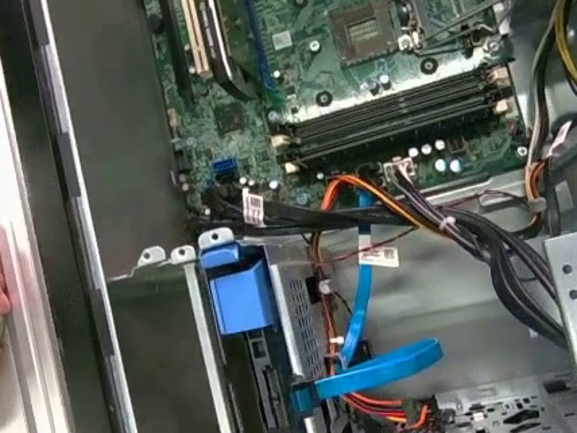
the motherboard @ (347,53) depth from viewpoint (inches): 15.0
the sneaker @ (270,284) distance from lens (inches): not found
